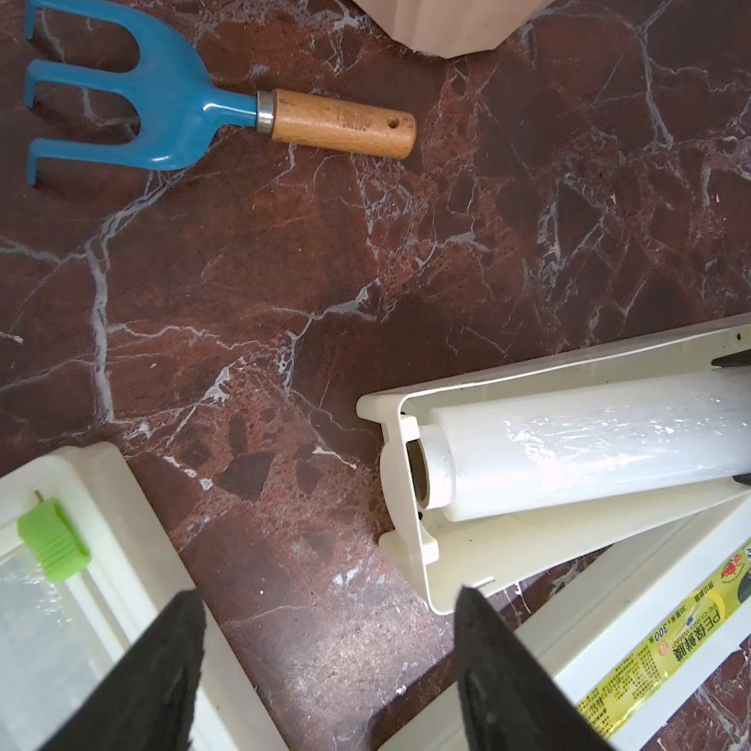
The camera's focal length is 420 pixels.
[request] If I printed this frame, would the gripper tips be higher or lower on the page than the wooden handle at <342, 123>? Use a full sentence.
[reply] In the frame, the gripper tips appear lower than the wooden handle at <342, 123>.
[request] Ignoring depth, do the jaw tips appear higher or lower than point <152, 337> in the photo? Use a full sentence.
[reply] The jaw tips are lower in the photo.
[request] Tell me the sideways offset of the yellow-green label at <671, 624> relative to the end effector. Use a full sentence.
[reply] Measured left/right from the fingertips, the yellow-green label at <671, 624> sits 20.8 centimeters right.
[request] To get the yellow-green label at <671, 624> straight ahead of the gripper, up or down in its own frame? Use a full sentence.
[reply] In the tool frame, pointing straight at the yellow-green label at <671, 624> requires the gripper to move down.
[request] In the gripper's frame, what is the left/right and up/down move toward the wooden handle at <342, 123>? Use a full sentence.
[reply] To line the gripper up with the wooden handle at <342, 123> in its own frame, it should move 0.8 centimeters right and 9.7 centimeters up.
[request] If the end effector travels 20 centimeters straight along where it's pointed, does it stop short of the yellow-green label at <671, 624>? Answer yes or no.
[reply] No
